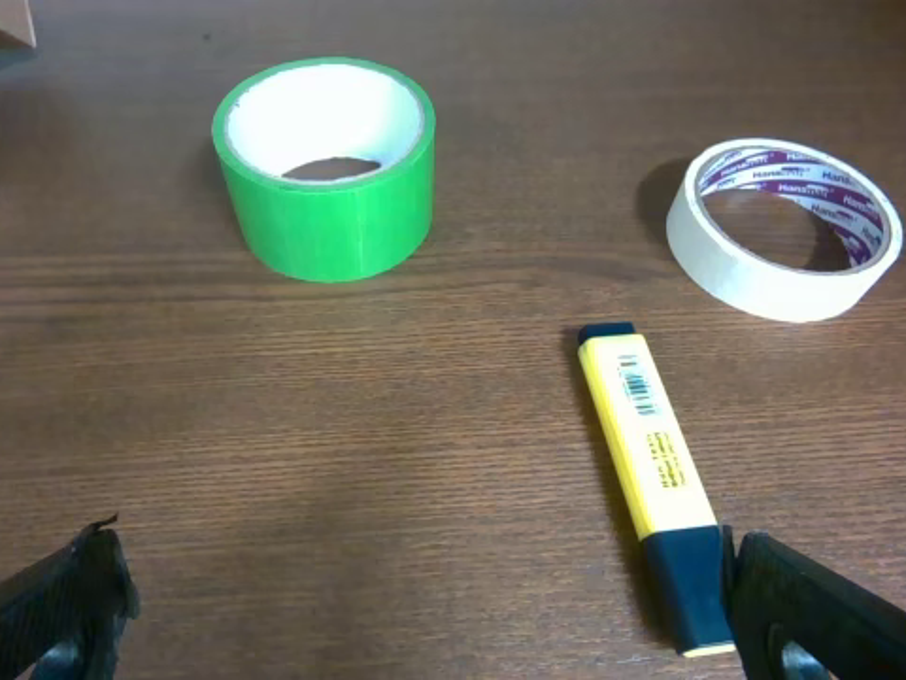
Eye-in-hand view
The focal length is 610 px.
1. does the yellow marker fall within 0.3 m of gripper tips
yes
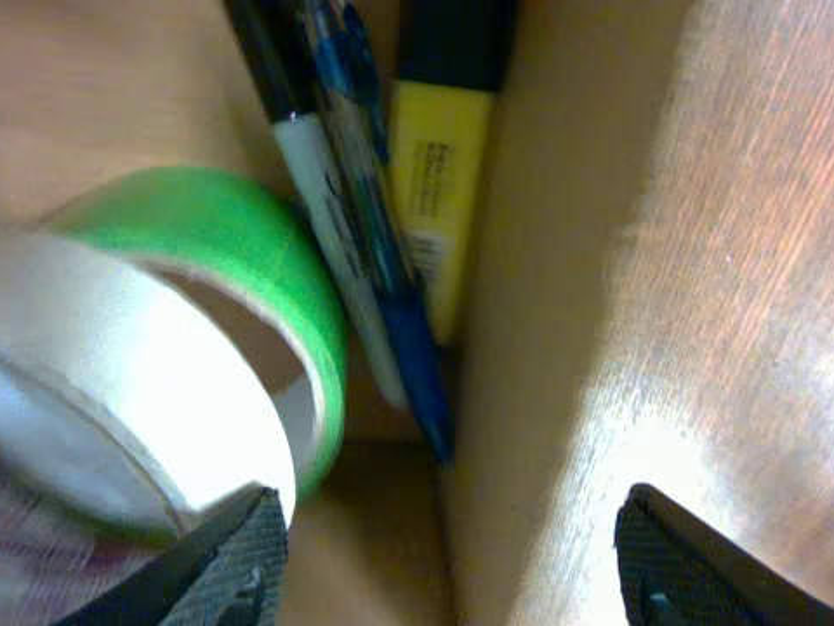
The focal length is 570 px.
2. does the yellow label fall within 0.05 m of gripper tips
no
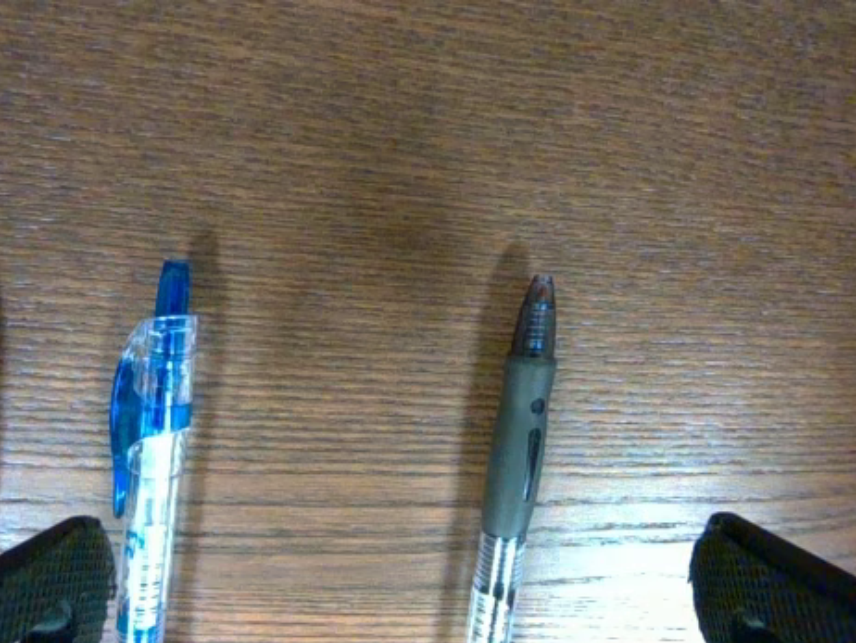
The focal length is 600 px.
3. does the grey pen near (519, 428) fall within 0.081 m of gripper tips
yes
